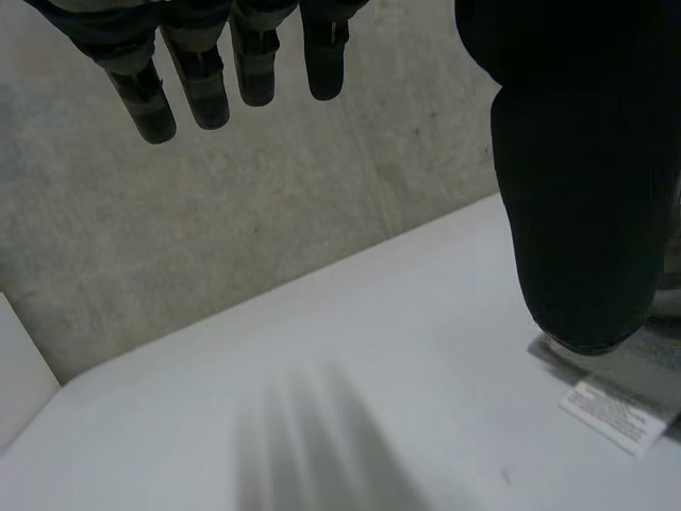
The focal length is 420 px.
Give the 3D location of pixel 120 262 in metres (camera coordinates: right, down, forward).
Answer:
(-0.331, 0.005, 0.622)

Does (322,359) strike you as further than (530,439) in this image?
Yes

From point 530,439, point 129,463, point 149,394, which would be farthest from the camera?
point 149,394

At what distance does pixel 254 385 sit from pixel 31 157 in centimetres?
47.1

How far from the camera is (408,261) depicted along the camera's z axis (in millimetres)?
571

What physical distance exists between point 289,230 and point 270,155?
0.120 meters

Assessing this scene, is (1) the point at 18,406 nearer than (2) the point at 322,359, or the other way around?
(2) the point at 322,359

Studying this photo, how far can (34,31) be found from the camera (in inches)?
21.57

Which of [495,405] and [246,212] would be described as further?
[246,212]

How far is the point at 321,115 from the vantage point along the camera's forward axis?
2.156ft

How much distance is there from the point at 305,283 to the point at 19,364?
39.9 centimetres

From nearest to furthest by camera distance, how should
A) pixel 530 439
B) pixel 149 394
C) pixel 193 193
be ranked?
pixel 530 439, pixel 149 394, pixel 193 193

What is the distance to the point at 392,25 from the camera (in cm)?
65.9

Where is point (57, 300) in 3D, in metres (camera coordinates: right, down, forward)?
(-0.418, 0.062, 0.610)

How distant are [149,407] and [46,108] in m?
0.437

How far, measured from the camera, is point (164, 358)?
55.3 cm

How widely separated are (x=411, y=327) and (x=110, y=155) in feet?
1.624

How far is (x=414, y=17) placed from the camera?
2.182 feet

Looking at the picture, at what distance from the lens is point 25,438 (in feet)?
1.556

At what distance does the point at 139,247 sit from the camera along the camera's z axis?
0.625 metres

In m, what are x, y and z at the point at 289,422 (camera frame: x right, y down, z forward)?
(-0.039, 0.123, 0.314)

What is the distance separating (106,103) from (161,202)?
15.3 cm

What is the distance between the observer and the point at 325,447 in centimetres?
27.3
